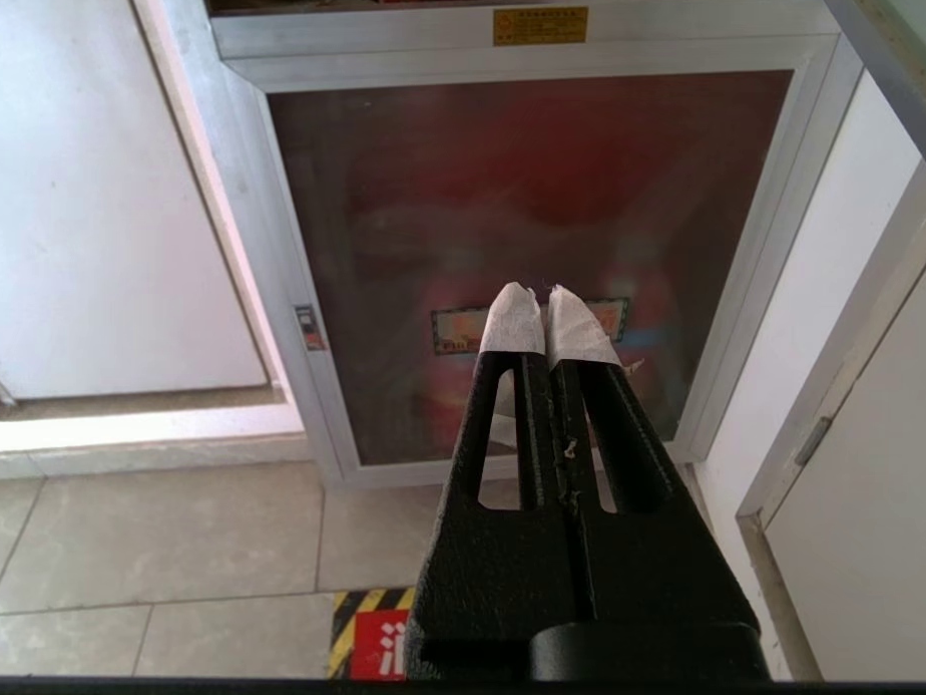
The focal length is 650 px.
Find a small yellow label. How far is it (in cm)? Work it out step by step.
Position in the image: (526, 26)
Edge pixels: (494, 27), (586, 24)
Size in pixels = sqrt((586 - 494)**2 + (27 - 24)**2) = 92 px
True size ~ 9.0 cm
Depth = focal length * true size / size in pixels = 650 * 9.0 / 92 = 63.6 cm
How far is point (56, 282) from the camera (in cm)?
107.5
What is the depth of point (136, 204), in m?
0.98
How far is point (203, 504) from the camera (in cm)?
134.5
